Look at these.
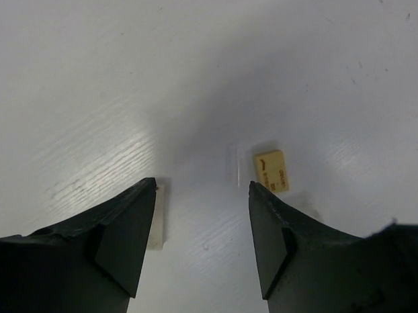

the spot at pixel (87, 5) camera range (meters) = 0.185
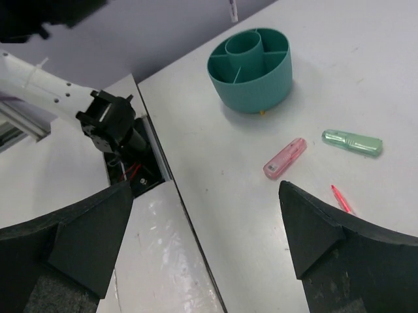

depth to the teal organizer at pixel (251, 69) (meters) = 0.438
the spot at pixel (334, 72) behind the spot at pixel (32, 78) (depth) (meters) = 0.082
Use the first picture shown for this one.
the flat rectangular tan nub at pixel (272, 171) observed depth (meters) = 0.204
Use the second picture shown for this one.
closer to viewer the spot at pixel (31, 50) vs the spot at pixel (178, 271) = spot at pixel (178, 271)
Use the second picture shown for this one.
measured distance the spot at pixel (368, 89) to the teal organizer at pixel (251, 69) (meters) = 0.204
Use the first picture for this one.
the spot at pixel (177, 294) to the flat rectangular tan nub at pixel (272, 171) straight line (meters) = 0.135
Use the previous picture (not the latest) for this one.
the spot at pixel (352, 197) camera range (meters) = 0.225
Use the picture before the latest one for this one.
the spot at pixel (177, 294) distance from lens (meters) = 0.229
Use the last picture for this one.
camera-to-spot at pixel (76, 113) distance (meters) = 0.410
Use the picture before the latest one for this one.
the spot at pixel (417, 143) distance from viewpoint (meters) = 0.221
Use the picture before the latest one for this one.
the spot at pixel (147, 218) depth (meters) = 0.134
